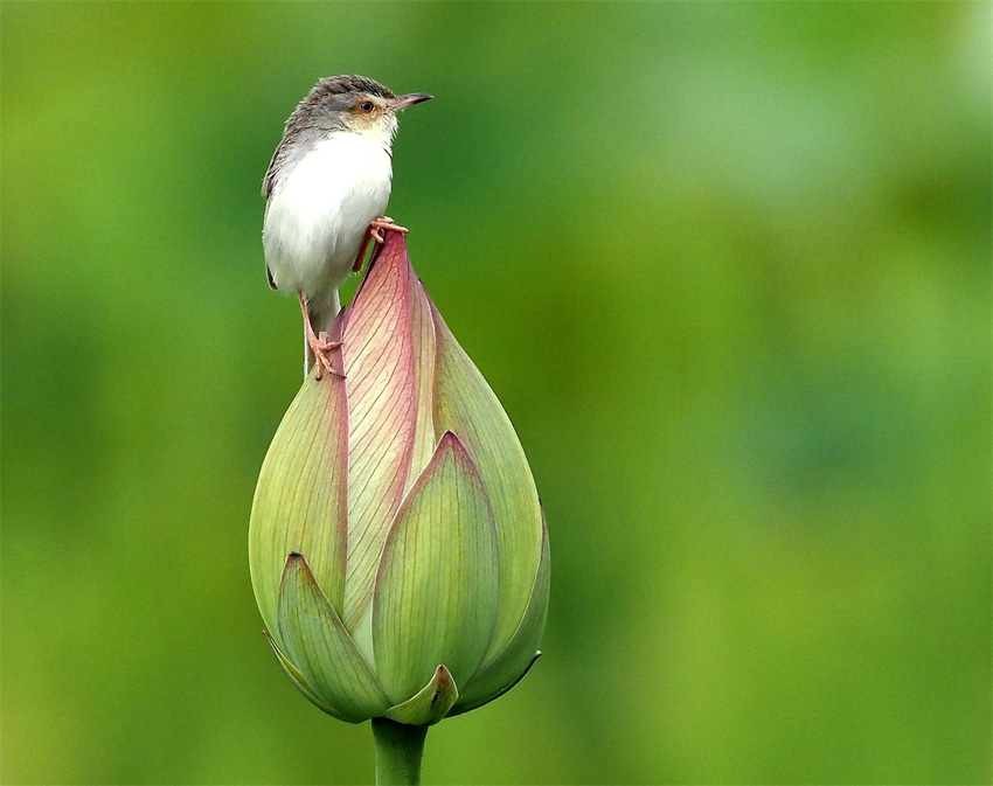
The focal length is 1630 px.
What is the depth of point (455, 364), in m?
0.402
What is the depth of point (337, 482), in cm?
39.0
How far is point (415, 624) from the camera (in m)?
0.379
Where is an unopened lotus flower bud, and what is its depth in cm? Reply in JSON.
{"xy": [400, 520], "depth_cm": 38.3}
